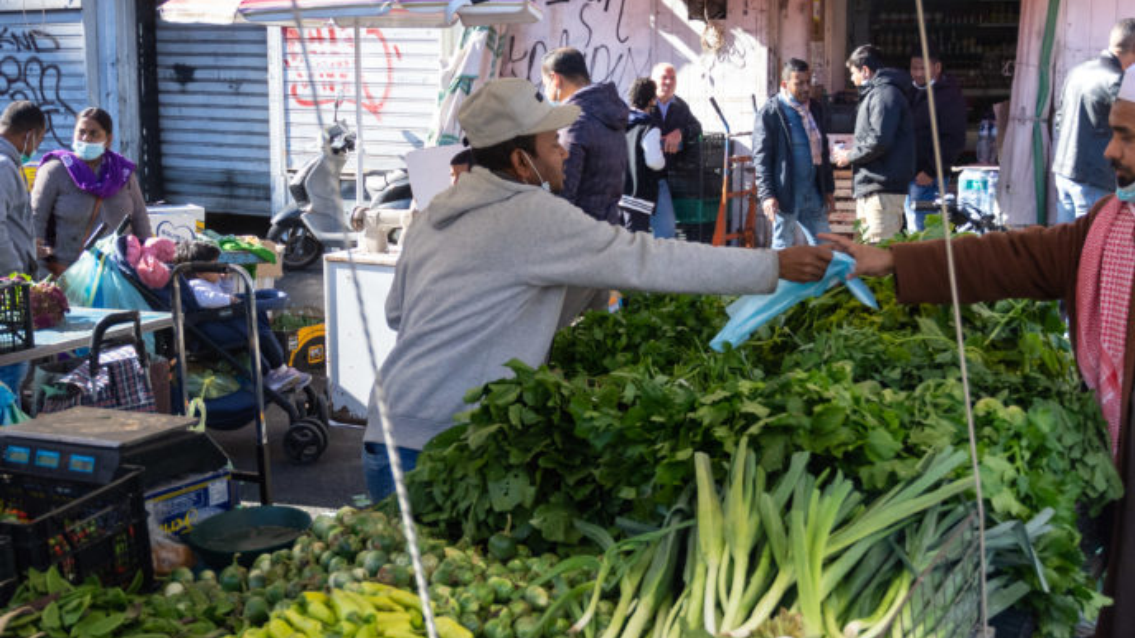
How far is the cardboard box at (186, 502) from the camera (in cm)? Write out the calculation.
Opposite edges: (147, 512), (236, 481)
Physical size: about 27.5 cm
Size in the image = sqrt((236 - 147)^2 + (512 - 481)^2) = 94 px
Focal length: about 1370 px
Depth = focal length * physical size / size in the image = 1370 * 27.5 / 94 = 400.8 cm
